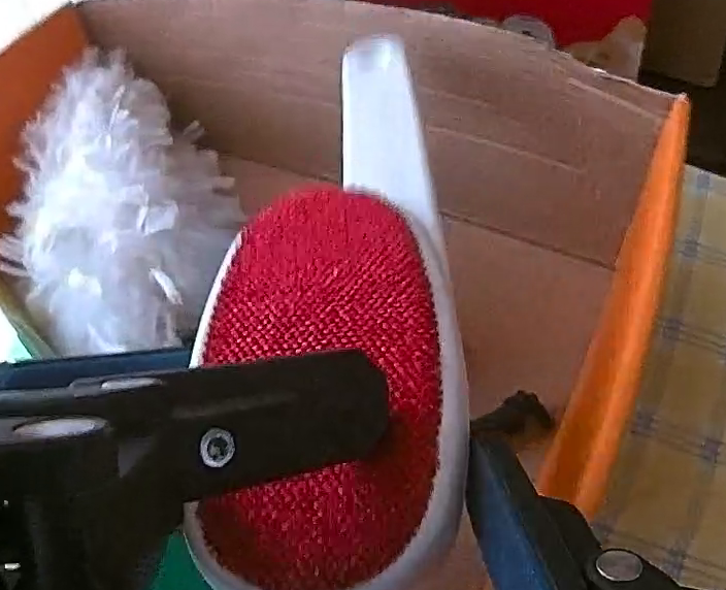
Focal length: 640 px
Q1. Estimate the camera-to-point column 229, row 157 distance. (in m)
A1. 0.321 metres

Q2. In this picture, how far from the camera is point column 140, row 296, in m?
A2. 0.194 metres

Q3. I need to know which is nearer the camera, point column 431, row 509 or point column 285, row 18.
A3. Point column 431, row 509

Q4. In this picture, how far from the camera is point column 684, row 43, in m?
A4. 0.585 metres

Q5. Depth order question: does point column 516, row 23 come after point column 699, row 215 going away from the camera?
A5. Yes

